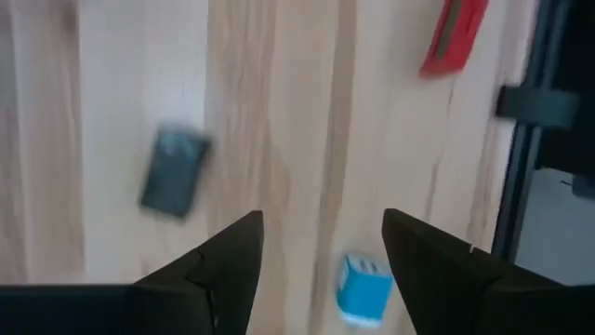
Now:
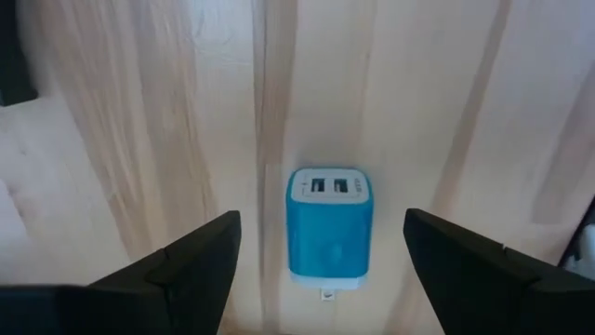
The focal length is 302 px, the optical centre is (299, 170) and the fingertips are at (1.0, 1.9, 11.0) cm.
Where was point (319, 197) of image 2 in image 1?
[364, 271]
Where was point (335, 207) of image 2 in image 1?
[373, 278]
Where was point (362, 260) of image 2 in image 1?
[381, 308]
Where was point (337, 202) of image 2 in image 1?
[374, 275]
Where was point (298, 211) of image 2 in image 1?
[352, 276]
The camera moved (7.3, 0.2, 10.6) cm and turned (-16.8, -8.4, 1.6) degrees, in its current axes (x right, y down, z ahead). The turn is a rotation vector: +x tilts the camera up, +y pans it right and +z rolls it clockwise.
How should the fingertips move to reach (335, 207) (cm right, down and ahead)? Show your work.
In image 1: (373, 278)
Lens distortion: small
Corrected for the turn = (373, 278) rotated by (16.8, 8.4, -1.6) degrees = (418, 185)
Disparity in x = 418 − 335 = 83 px
Pixels from centre = 418 − 299 = 119 px
Depth = (focal length × move right − pixels from centre × move ahead) / disparity = (302 × 7.3 − 119 × 10.6) / 83 = (2204.6 − 1261.4) / 83 = 943.2 / 83 = 11.4 cm
Right of the camera = (x − centre x) × depth / focal length = (335 − 299) × 11.4 / 302 = 1.4 cm
Down from the camera = (y − centre y) × depth / focal length = (207 − 170) × 11.4 / 302 = 1.4 cm
From the fingertips = (right, down, depth) − fingertips = (1.4, 1.4, 11.4) − (1.0, 1.9, 11.0) = (0.4, -0.5, 0.4) cm
Between the fingers? yes
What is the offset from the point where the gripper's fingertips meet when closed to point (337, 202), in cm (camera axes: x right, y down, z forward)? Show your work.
In image 1: (374, 275)
Lens distortion: small
Corrected for the turn = (374, 275) rotated by (16.8, 8.4, -1.6) degrees = (419, 182)
Disparity in x = 419 − 337 = 82 px
Pixels from centre = 419 − 299 = 120 px
Depth = (focal length × move right − pixels from centre × move ahead) / disparity = (302 × 7.3 − 120 × 10.6) / 82 = (2204.6 − 1272) / 82 = 932.6 / 82 = 11.4 cm
Right of the camera = (x − centre x) × depth / focal length = (337 − 299) × 11.4 / 302 = 1.4 cm
Down from the camera = (y − centre y) × depth / focal length = (202 − 170) × 11.4 / 302 = 1.2 cm
From the fingertips = (right, down, depth) − fingertips = (1.4, 1.2, 11.4) − (1.0, 1.9, 11.0) = (0.4, -0.7, 0.4) cm
Between the fingers? maybe
